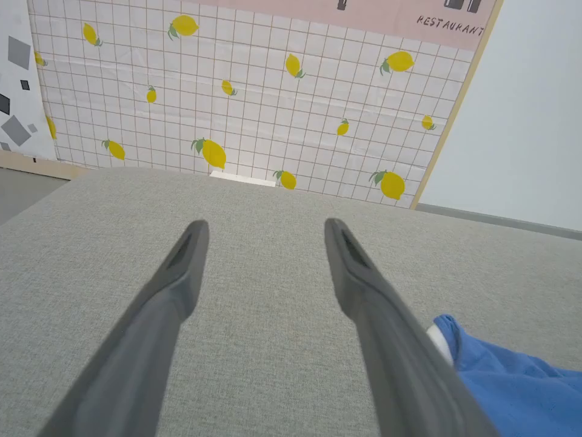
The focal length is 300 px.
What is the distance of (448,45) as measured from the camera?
0.736 meters

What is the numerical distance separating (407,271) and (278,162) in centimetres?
63.6

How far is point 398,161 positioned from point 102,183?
2.513 feet

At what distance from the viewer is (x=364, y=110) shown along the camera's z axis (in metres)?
0.816

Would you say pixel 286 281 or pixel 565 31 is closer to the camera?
pixel 286 281

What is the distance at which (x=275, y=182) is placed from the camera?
0.922 meters

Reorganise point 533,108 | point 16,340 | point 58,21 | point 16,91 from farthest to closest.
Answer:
point 533,108 > point 16,91 > point 58,21 > point 16,340

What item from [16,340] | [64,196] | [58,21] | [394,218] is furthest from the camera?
[58,21]

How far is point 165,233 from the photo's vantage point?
1.000 feet

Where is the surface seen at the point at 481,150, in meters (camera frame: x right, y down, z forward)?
(0.621, -0.223, 1.038)

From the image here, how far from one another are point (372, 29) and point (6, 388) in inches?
34.29

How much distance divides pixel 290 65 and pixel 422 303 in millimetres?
677

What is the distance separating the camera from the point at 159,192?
37.9 cm

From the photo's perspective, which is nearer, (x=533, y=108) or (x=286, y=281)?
(x=286, y=281)

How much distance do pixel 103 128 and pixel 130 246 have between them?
2.497 feet

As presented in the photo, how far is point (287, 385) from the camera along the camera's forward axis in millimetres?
200

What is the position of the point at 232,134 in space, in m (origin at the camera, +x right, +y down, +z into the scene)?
(-0.171, -0.247, 0.853)

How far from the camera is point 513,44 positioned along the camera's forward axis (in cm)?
87.4

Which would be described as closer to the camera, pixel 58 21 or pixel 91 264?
pixel 91 264

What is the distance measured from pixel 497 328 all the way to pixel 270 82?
0.716m

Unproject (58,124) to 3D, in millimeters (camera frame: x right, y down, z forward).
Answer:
(-724, -293, 833)

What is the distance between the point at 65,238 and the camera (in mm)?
276

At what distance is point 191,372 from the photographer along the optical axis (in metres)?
0.194
